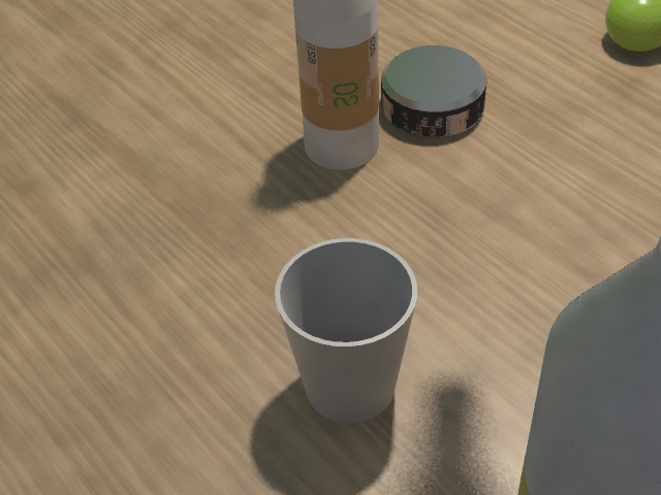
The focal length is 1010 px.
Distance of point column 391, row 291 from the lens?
Roughly 0.614 meters

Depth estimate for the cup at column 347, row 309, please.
Roughly 0.642 meters

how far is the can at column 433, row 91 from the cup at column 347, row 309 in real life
Roughly 0.236 meters

